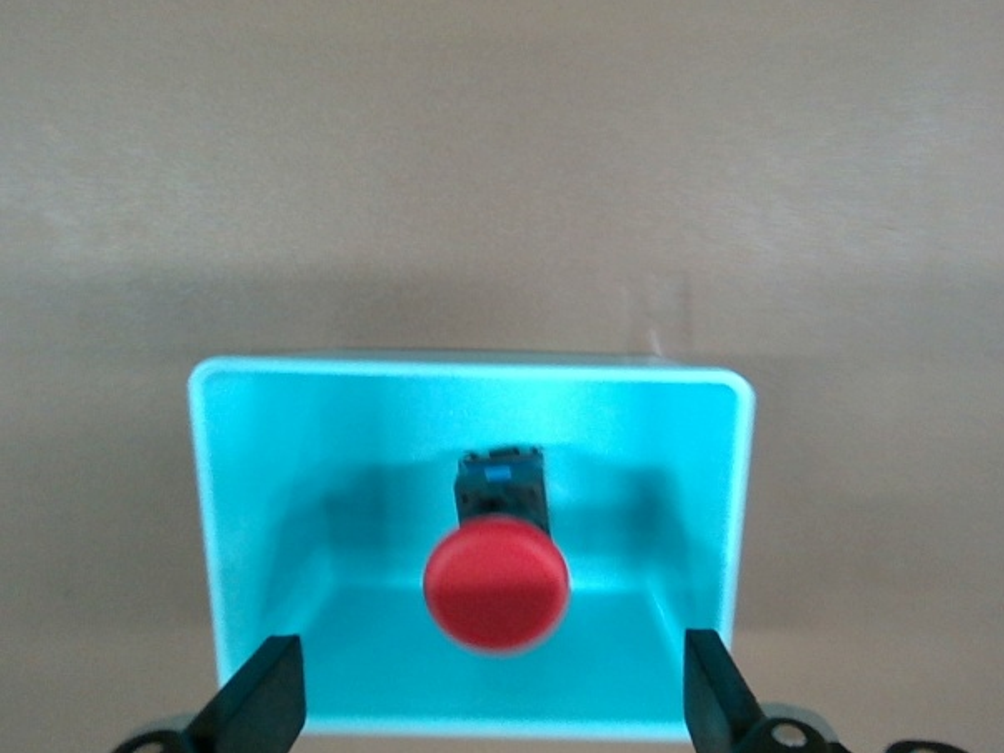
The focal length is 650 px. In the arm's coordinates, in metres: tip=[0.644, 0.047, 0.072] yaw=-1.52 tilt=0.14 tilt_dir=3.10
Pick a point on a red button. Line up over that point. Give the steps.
Red button: at (495, 585)
Where the gripper would land: (500, 622)
Offset right in the picture ≈ 0.000 m
Offset up in the picture ≈ 0.011 m
Picture right, in the arm's axes = (cos(yaw), sin(yaw)) = (cos(-1.52), sin(-1.52)) = (0.051, -0.999)
Picture up, in the arm's axes = (-sin(yaw), cos(yaw)) = (0.999, 0.051)
Move = offset right × picture right + offset up × picture up = 0.000 × (0.051, -0.999) + 0.011 × (0.999, 0.051) = (0.011, 0.001) m
Goal = tip + move = (0.644, 0.047) + (0.011, 0.001) = (0.655, 0.048) m
Distance to move = √(0.011² + 0.001²) = 0.011 m
Lined up before moving (within 0.02 m)? 0.011 < 0.02, so yes
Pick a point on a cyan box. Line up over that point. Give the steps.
Cyan box: at (225, 495)
Where the gripper would land: (500, 622)
Offset right in the picture ≈ -0.073 m
Offset up in the picture ≈ 0.036 m
Picture right, in the arm's axes = (cos(yaw), sin(yaw)) = (cos(-1.52), sin(-1.52)) = (0.051, -0.999)
Picture up, in the arm's axes = (-sin(yaw), cos(yaw)) = (0.999, 0.051)
Move = offset right × picture right + offset up × picture up = -0.073 × (0.051, -0.999) + 0.036 × (0.999, 0.051) = (0.032, 0.075) m
Goal = tip + move = (0.644, 0.047) + (0.032, 0.075) = (0.676, 0.122) m
Distance to move = √(0.032² + 0.075²) = 0.082 m
Lined up before moving (within 0.02 m)? 0.082 ≥ 0.02, so no
